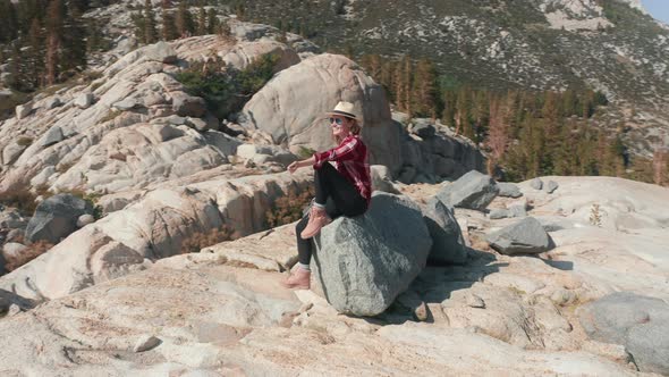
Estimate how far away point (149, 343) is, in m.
5.695
